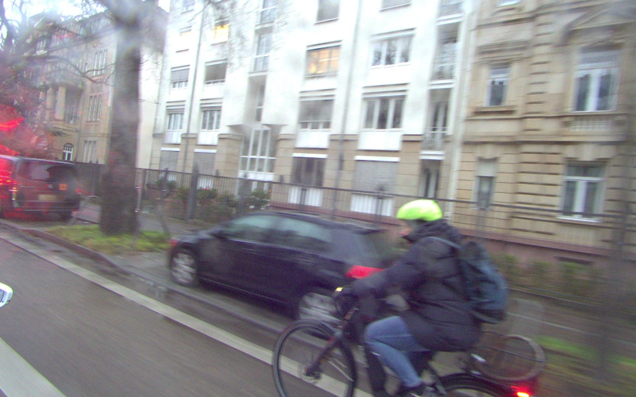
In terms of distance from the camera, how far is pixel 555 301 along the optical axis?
6714 mm

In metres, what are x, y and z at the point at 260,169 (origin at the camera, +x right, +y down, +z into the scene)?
(-3.61, -2.23, 19.96)

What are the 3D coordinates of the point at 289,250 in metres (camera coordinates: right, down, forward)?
(-0.40, 0.55, 4.35)

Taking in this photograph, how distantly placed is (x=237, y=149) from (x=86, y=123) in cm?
1935

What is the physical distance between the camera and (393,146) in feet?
49.7

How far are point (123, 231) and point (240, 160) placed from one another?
13391mm

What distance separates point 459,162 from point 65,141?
33512 millimetres

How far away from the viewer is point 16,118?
82.0 feet

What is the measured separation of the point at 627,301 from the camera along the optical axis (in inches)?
123

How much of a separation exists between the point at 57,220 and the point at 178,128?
13922mm

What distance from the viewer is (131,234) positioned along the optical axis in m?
7.82

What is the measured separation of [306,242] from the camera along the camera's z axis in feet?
19.5

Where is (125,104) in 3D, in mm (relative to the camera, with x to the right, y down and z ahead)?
(-4525, -2327, 7635)

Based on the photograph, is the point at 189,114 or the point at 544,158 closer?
the point at 544,158

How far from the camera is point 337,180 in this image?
53.0ft

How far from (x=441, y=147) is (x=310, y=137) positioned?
672 cm

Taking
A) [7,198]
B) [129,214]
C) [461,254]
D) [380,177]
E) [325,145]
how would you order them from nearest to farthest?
1. [461,254]
2. [129,214]
3. [7,198]
4. [380,177]
5. [325,145]

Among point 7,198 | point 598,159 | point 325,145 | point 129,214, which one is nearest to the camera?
point 129,214

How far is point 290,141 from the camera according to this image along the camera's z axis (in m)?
18.0

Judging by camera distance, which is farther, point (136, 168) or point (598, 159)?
point (598, 159)

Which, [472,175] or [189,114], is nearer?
[472,175]

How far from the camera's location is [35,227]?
9323 mm

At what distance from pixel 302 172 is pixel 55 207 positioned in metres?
10.6
